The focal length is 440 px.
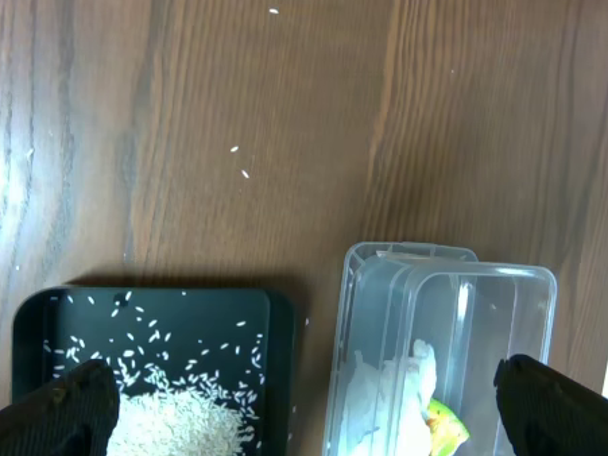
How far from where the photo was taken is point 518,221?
0.453 m

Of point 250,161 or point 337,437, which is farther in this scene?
point 337,437

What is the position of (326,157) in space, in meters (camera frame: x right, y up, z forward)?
(0.020, 0.061, 0.375)

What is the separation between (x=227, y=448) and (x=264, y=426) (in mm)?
36

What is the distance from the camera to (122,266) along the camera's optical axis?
1.082ft

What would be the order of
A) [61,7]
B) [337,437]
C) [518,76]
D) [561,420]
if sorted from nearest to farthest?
1. [561,420]
2. [61,7]
3. [337,437]
4. [518,76]

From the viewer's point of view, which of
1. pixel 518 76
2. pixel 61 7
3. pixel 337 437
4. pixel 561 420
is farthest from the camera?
pixel 518 76

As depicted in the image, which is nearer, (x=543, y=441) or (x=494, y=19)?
(x=543, y=441)

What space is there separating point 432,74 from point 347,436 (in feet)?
1.107

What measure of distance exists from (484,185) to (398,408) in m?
0.238

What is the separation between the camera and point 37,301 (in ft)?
1.005

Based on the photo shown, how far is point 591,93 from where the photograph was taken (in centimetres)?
47.1

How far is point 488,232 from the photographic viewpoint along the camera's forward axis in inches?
17.38

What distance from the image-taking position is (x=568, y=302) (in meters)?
0.490

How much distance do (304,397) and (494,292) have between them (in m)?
0.193

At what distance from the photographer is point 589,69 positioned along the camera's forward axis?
467mm

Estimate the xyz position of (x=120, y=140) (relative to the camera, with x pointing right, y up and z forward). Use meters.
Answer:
(-0.135, 0.064, 0.321)

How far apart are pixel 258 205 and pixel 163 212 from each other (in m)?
0.074

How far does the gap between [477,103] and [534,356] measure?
236 mm

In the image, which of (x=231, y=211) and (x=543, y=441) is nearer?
(x=543, y=441)

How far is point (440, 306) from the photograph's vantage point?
1.388 ft

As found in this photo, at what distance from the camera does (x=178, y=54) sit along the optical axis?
328 mm

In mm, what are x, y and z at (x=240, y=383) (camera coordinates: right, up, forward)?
(-53, -131, 367)
